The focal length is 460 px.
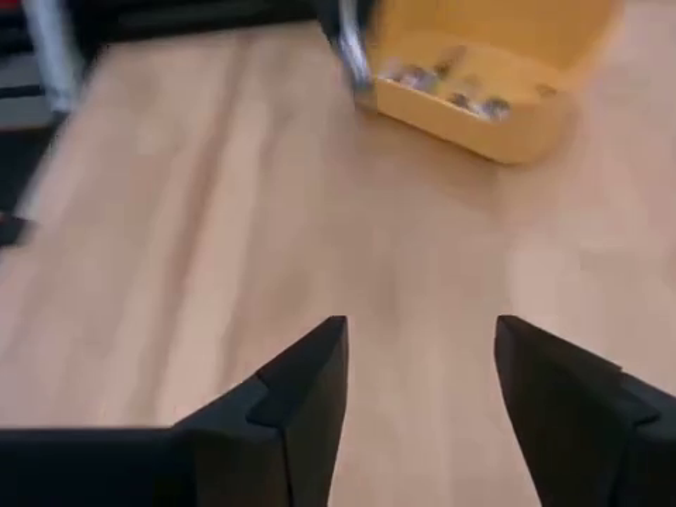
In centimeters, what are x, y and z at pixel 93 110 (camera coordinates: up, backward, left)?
(15.0, -50.5, 25.4)

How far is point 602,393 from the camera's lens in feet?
0.22

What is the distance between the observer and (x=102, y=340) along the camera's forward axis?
349 mm

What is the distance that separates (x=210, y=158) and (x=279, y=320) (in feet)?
0.60

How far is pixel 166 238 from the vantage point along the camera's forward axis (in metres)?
0.39

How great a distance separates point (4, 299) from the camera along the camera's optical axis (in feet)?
1.28

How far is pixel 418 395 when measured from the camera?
275 millimetres

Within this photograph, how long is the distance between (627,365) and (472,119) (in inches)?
7.36

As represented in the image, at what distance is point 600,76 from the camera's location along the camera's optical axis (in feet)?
1.24

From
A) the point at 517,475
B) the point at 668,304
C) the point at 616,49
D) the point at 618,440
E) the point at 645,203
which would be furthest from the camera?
the point at 616,49

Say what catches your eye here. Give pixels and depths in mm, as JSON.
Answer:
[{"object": "yellow tray", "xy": [492, 71], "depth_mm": 400}]

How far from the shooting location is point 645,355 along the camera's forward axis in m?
0.25

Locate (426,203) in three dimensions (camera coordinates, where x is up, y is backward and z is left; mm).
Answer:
(38, -348, -68)

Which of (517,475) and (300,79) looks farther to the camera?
(300,79)

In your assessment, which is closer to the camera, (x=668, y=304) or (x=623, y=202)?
(x=668, y=304)

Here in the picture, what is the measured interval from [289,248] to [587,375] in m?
0.29

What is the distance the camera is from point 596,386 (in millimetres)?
69

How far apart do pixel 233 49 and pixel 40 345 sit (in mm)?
344
